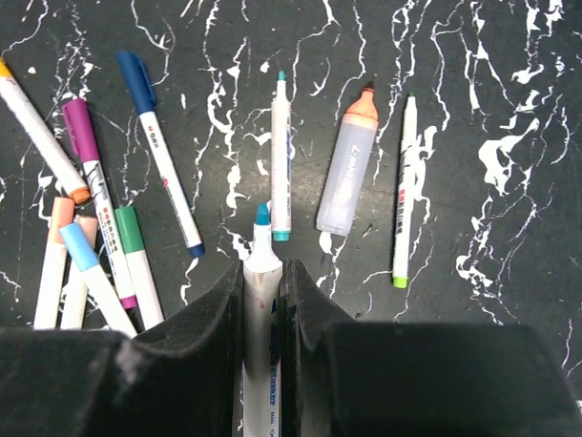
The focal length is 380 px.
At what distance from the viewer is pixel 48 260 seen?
24.2 centimetres

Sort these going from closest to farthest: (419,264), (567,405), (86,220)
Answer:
(567,405) < (86,220) < (419,264)

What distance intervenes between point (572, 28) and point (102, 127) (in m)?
0.331

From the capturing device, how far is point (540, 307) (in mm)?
268

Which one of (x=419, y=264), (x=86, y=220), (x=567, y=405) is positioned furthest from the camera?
(x=419, y=264)

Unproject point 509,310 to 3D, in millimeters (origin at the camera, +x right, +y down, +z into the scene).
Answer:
(156, 66, 267)

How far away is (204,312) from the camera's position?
8.8 centimetres

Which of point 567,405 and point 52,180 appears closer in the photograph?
point 567,405

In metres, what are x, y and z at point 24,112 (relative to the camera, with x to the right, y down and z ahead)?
(-0.172, -0.068, 0.238)

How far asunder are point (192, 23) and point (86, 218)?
0.147 m

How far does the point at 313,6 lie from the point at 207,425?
0.864ft

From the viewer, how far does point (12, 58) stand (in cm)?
24.6

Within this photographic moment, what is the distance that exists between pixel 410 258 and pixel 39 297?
251 millimetres

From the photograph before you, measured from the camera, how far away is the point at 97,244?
25.2 cm

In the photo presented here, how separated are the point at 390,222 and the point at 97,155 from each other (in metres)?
0.202

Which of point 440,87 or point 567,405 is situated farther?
point 440,87

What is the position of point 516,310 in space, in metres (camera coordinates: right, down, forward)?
(0.162, 0.066, 0.268)

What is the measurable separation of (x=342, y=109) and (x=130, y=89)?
0.460ft

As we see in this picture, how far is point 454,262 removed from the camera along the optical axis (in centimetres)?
26.4

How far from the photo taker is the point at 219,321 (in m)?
0.083

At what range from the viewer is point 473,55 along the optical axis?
0.855ft

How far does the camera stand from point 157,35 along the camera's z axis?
0.250m
